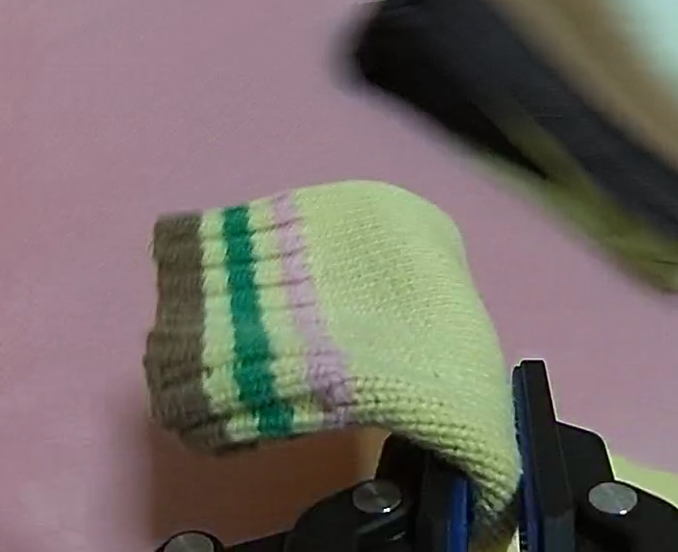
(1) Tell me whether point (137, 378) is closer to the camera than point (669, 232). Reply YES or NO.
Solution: YES
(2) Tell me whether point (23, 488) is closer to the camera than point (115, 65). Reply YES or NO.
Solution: YES
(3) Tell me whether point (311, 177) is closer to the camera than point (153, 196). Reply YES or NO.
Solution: NO
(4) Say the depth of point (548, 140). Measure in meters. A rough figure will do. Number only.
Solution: 0.33
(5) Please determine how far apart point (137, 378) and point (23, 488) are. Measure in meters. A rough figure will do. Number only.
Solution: 0.06
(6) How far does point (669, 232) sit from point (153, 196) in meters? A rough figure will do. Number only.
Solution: 0.30
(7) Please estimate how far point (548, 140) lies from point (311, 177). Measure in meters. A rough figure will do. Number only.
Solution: 0.14
